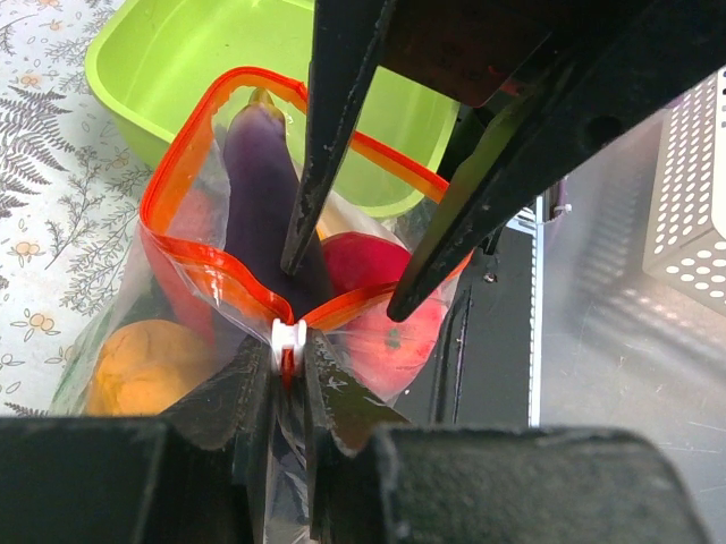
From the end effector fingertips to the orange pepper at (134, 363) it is 53 mm.
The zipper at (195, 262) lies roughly 40 mm from the fingertips.
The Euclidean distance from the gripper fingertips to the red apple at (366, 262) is 74 mm.
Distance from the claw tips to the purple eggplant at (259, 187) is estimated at 61 mm.
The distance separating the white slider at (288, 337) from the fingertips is 19 mm.
